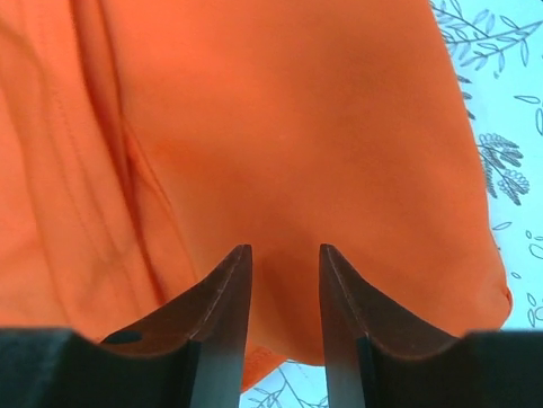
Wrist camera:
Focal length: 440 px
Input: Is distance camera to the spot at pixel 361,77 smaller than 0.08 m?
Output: no
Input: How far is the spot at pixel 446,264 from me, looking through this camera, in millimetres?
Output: 168
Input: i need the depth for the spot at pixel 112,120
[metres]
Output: 0.170
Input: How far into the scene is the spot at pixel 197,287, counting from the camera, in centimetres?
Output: 10.3
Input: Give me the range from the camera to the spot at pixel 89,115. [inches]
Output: 6.3
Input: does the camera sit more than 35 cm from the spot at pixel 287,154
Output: no
